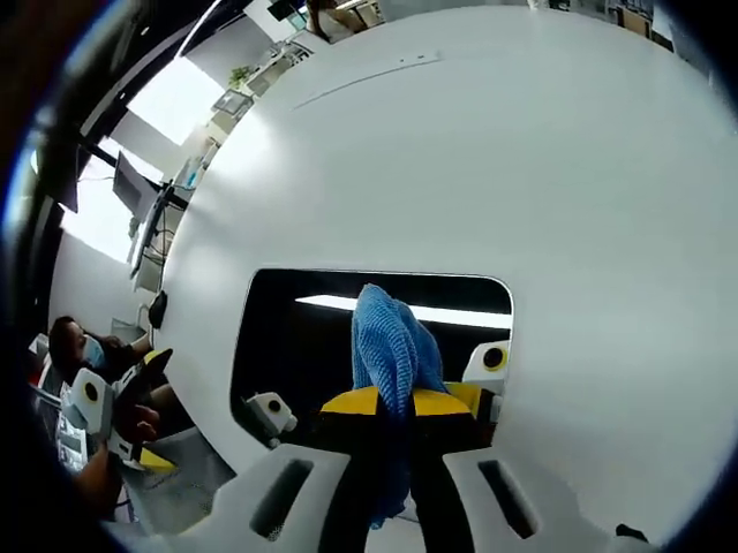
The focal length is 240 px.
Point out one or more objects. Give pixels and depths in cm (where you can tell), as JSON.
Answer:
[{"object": "cloth", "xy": [390, 346], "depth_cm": 9.9}, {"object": "mirror", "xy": [311, 334]}]

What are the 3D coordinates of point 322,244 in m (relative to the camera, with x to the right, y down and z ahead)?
(-0.049, -0.029, 0.195)

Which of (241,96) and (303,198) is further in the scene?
(241,96)

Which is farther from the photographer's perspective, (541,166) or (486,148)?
(486,148)

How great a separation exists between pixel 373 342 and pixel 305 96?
528mm

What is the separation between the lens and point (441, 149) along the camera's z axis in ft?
0.572

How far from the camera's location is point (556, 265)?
11.2 cm

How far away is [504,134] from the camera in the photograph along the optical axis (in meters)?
0.153

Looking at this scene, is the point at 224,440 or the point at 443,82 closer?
the point at 224,440

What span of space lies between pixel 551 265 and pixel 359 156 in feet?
0.635

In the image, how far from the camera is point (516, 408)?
99 millimetres

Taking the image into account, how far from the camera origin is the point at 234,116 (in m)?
2.185

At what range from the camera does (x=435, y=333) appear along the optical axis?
0.422 feet

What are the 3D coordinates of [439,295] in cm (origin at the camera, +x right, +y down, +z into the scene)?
(3.3, 0.9, 13.4)

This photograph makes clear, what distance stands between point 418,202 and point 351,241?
5.8cm

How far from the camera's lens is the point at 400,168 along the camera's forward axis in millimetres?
185

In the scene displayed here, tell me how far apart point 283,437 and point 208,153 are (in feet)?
15.054

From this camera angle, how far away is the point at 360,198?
0.633 feet
